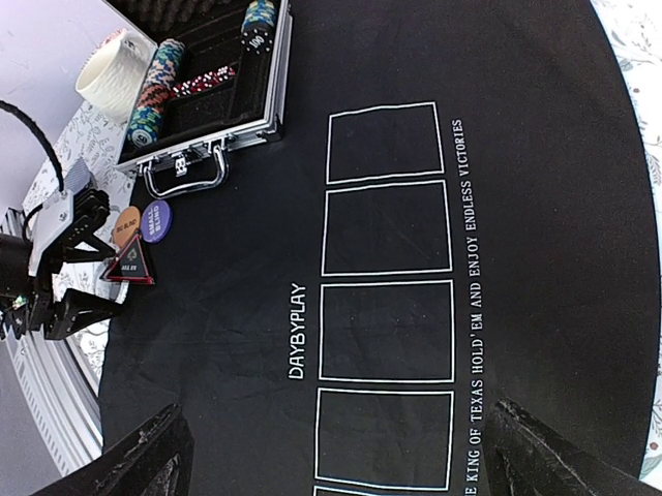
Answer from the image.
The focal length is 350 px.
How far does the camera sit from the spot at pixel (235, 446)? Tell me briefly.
Around 0.244 meters.
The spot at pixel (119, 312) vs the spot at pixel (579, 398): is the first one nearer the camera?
No
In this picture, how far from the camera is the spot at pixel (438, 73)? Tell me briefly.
Estimated at 0.285 meters.
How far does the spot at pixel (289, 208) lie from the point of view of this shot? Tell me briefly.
About 0.291 meters from the camera.
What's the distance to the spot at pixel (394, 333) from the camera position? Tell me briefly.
Maybe 0.236 meters.
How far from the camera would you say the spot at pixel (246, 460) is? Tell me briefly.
About 0.238 meters from the camera.
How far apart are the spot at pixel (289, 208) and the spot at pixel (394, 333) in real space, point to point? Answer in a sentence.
That's roughly 0.133 meters.
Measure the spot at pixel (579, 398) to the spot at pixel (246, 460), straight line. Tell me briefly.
About 0.250 meters apart.
